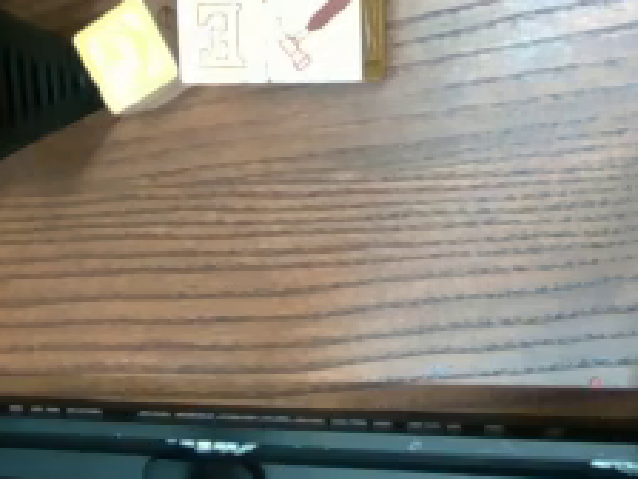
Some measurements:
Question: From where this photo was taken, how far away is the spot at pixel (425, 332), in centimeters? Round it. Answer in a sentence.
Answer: The image puts the spot at pixel (425, 332) at a depth of 32 cm.

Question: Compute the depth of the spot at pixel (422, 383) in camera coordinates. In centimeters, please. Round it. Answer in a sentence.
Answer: The camera depth at the spot at pixel (422, 383) is 33 cm.

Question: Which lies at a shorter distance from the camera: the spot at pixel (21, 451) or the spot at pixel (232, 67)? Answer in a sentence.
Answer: Of the spot at pixel (21, 451) and the spot at pixel (232, 67), the camera is closer to the spot at pixel (232, 67).

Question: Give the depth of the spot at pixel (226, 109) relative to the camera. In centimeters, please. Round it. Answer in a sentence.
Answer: The z-distance from the camera to the spot at pixel (226, 109) is 33 cm.

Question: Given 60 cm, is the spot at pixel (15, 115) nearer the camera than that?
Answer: yes

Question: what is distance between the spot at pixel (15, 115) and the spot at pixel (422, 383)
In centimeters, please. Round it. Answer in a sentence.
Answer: Going straight from the spot at pixel (15, 115) to the spot at pixel (422, 383) covers 17 cm.

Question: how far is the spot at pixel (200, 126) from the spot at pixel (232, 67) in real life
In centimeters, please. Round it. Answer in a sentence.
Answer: As the crow flies, the spot at pixel (232, 67) to the spot at pixel (200, 126) is 5 cm.

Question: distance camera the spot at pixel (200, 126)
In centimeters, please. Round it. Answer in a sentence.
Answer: In this image, the depth of the spot at pixel (200, 126) is roughly 33 cm.

